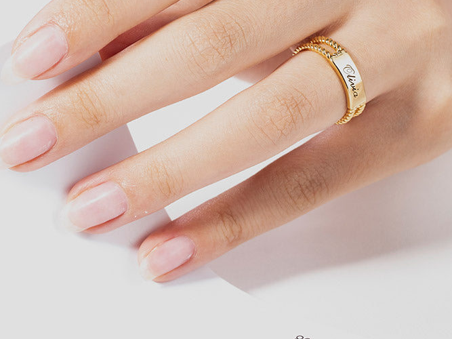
Q: Tell me the actual length of the gold ring.
A: 0.020 metres
Q: Checking: how far is the gold ring from my camera right now?
A: 0.265 metres
